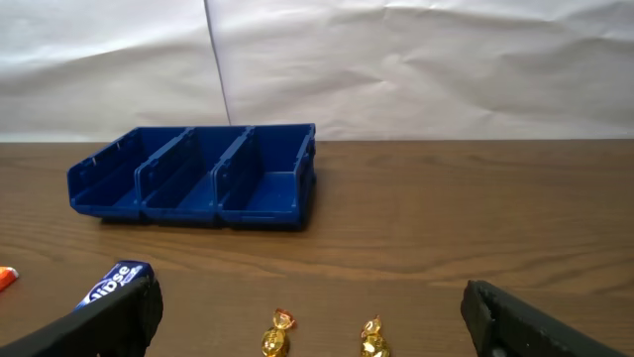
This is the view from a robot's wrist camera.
The spot at pixel (524, 187) sits 43.9 centimetres from the camera.
From the lens, the spot at pixel (518, 61) is about 50.5 centimetres away.
The spot at pixel (209, 277) has a depth from the camera of 33.7 centimetres.
The Euclidean distance from the spot at pixel (518, 61) to the spot at pixel (299, 231) measures 43.4 centimetres.
Looking through the camera, the spot at pixel (33, 294) is about 33.3 centimetres away.
